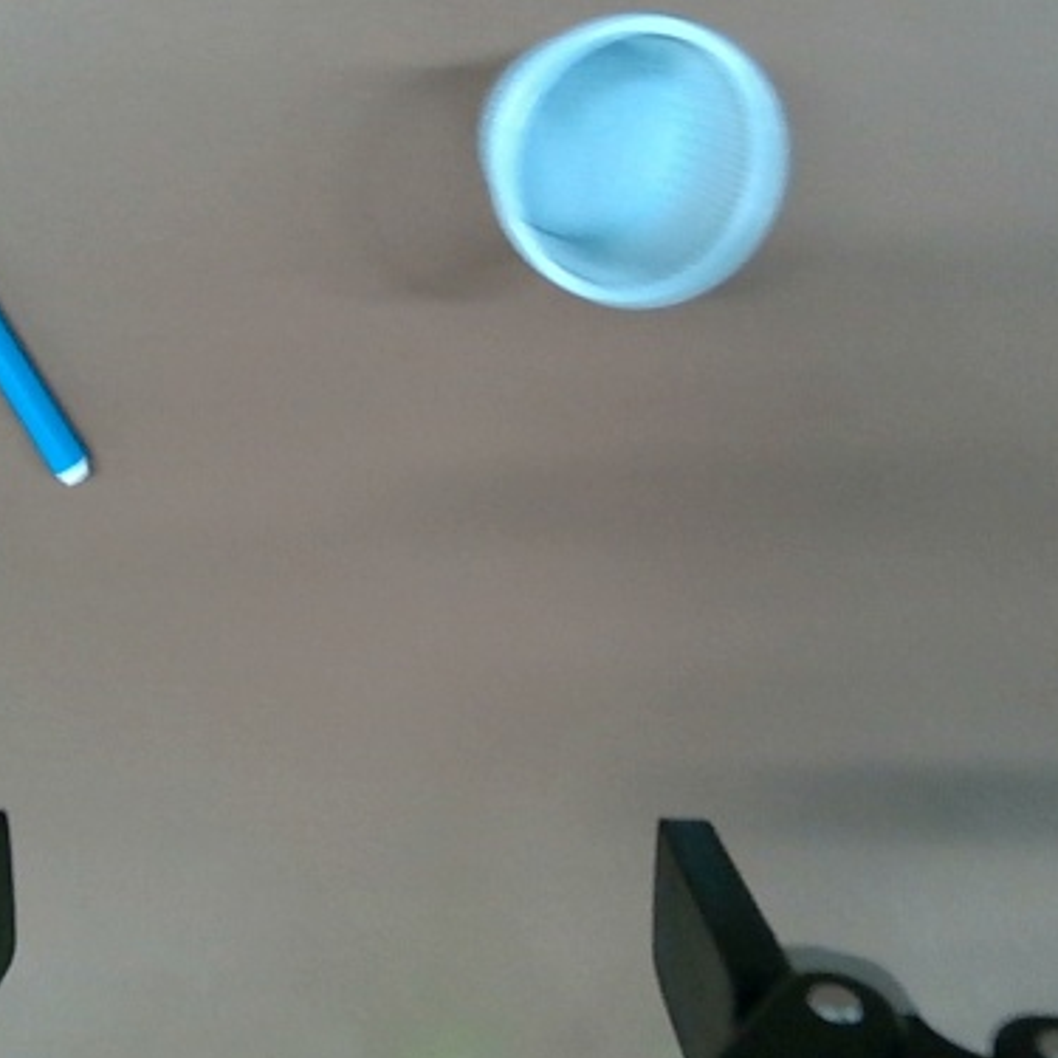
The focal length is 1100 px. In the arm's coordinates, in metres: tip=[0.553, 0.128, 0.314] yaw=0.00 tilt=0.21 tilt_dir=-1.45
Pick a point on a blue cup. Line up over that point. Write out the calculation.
Blue cup: pixel (636, 162)
Where the gripper would land: (364, 354)
Offset right in the image ~ 0.110 m
Offset up in the image ~ 0.078 m
Image right, in the arm's axes = (cos(yaw), sin(yaw)) = (cos(0.00), sin(0.00)) = (1.000, 0.000)
Image up, in the arm's axes = (-sin(yaw), cos(yaw)) = (0.000, 1.000)
Move = offset right * image right + offset up * image up = 0.110 * (1.000, 0.000) + 0.078 * (0.000, 1.000) = (0.110, 0.078) m
Goal = tip + move = (0.553, 0.128) + (0.110, 0.078) = (0.663, 0.206) m
Distance to move = sqrt(0.110**2 + 0.078**2) = 0.135 m
Lined up already (within 0.02 m)? 0.135 >= 0.02, so no
